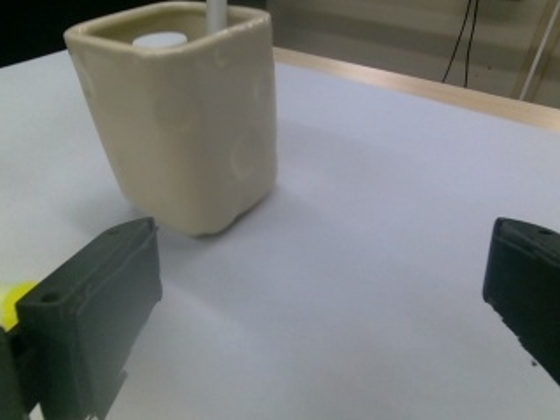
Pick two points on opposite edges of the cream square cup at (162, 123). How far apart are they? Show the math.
Actual size ≈ 9.4 cm
Edges: (100, 139), (274, 95)
Size in the image = √((274 - 100)² + (139 - 95)²) = 179 px
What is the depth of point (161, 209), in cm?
20.9
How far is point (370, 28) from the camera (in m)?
1.428
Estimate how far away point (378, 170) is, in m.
0.270
